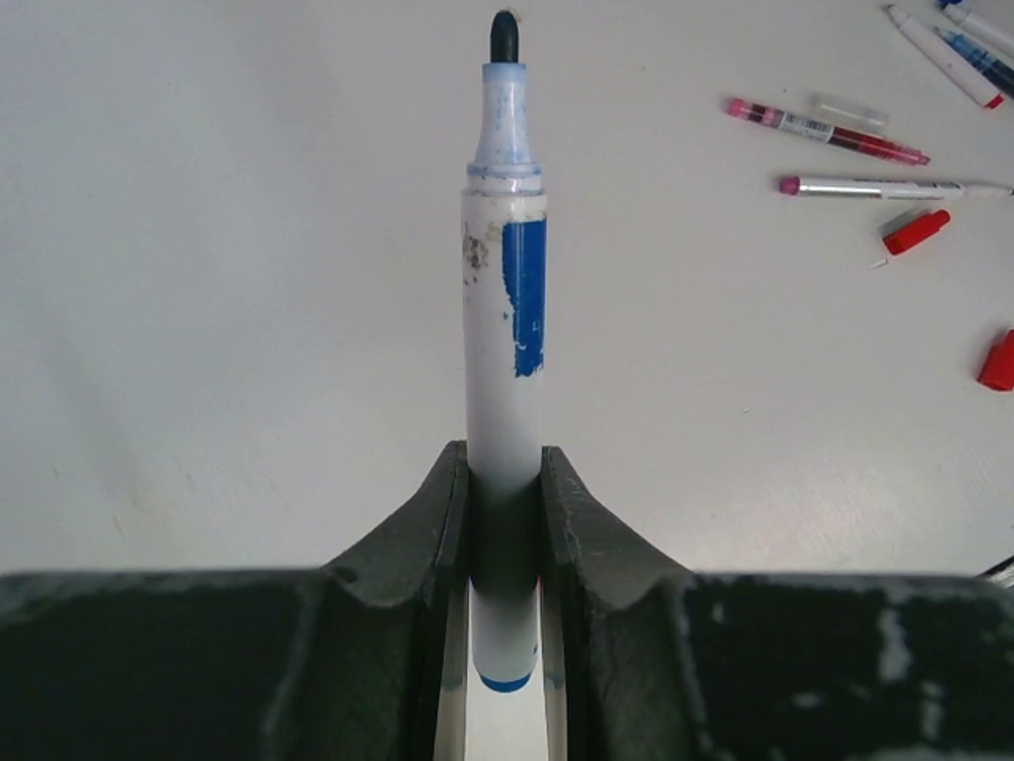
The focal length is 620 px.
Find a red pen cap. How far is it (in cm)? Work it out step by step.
Location: (924, 225)
Edges: (887, 249), (948, 212)
Size in pixels = sqrt((948 - 887)^2 + (249 - 212)^2) = 71 px
True size: about 3.8 cm
Distance = focal length * true size / size in pixels = 620 * 3.8 / 71 = 33.2 cm
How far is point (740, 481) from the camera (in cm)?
34.4
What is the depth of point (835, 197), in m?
0.351
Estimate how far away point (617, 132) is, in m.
0.355
